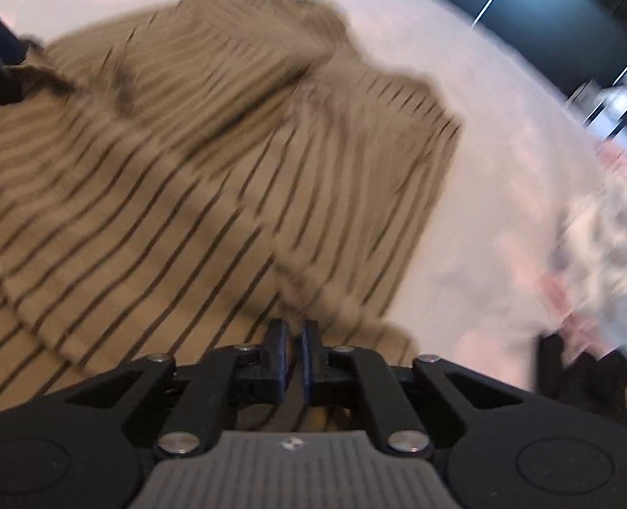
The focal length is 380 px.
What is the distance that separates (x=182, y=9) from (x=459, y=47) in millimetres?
791

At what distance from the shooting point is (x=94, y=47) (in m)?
0.22

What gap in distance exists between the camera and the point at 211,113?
228 mm

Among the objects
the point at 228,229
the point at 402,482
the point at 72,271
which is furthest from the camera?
the point at 228,229

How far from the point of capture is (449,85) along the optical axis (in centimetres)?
56.8

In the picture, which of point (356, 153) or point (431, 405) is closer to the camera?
point (431, 405)

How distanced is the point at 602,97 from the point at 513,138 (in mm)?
1275

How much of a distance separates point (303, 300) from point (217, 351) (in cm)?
6.9

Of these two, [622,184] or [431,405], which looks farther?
[622,184]

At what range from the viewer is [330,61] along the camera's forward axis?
32.7 cm

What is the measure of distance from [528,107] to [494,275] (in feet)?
2.34

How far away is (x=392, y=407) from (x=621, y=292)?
318mm

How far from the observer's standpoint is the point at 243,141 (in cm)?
23.5

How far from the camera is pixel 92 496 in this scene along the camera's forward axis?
0.04 m

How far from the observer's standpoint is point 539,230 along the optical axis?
407 millimetres

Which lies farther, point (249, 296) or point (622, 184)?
point (622, 184)

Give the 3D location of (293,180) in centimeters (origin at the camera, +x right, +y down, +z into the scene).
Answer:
(-1.0, -3.9, 20.3)

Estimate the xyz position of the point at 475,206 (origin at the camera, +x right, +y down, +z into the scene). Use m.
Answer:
(0.160, -0.046, 0.361)

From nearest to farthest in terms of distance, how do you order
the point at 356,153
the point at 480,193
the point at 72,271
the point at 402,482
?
the point at 402,482 < the point at 72,271 < the point at 356,153 < the point at 480,193

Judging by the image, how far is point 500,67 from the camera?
94.2 centimetres

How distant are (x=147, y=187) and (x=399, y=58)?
503mm

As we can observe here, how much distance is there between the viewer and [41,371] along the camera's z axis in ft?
0.37

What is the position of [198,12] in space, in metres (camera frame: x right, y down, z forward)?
(-0.100, -0.212, 0.287)
